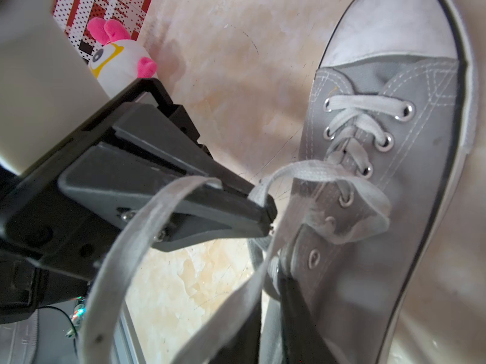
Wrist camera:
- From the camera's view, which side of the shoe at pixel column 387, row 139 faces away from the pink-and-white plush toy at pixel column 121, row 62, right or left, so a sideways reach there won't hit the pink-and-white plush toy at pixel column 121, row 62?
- Right.
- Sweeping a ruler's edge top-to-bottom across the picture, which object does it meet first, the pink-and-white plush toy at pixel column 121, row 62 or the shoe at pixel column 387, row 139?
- The pink-and-white plush toy.
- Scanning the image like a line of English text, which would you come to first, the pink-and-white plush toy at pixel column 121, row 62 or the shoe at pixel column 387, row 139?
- The pink-and-white plush toy.
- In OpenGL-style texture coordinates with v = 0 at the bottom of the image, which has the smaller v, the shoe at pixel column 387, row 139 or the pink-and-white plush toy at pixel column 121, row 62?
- The shoe.
